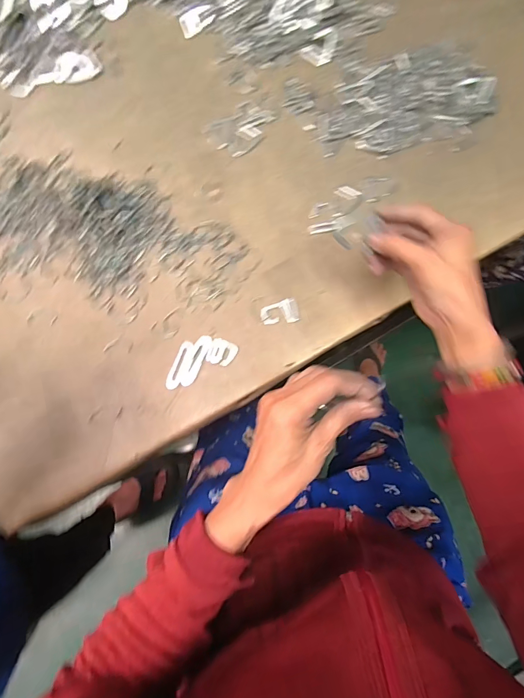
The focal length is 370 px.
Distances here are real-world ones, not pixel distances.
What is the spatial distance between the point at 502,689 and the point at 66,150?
68.7 cm

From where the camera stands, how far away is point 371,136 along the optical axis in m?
0.506

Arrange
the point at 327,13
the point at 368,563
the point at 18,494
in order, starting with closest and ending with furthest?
the point at 368,563 → the point at 18,494 → the point at 327,13

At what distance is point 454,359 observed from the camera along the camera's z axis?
0.336 m

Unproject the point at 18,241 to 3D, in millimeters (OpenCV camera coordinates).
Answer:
(-312, -139, 477)

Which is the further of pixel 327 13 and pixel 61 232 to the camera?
pixel 327 13

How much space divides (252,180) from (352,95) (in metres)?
0.195

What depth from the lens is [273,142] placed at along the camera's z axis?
50.6cm

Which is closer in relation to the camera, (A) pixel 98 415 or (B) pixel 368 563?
(B) pixel 368 563

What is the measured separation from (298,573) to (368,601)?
0.129 meters

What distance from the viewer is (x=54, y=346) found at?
0.444m

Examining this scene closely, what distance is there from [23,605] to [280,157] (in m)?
0.654

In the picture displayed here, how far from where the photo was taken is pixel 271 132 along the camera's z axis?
0.510 meters

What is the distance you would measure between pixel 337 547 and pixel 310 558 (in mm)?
30

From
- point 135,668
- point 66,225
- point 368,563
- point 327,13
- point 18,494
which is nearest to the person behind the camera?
point 135,668

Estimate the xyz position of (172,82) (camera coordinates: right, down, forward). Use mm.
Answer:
(-130, -389, 541)

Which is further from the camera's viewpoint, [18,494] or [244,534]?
[18,494]

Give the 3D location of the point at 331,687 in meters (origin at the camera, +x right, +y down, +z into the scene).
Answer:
(0.038, 0.187, 0.206)

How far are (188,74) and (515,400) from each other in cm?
59.3

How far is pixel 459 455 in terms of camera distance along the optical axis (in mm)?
348

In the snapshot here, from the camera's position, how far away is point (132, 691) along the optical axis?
0.253m

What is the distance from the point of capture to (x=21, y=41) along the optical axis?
0.540 meters

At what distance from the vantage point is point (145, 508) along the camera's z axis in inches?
44.83
